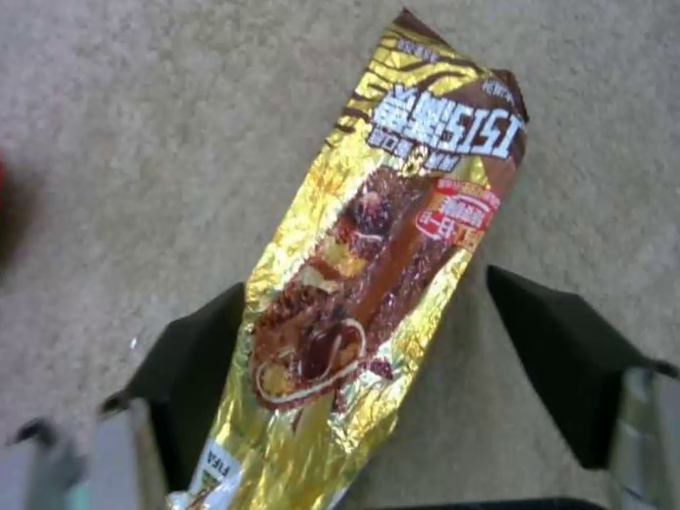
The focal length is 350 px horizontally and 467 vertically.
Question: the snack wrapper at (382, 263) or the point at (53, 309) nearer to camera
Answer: snack wrapper at (382, 263)

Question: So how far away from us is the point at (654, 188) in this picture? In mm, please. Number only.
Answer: 135

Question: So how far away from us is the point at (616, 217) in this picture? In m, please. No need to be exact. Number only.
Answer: 0.13

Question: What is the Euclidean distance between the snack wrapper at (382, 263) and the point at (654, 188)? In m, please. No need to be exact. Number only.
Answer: 0.11

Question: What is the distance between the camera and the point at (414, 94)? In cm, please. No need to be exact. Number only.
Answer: 15

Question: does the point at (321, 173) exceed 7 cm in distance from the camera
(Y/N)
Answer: Y.

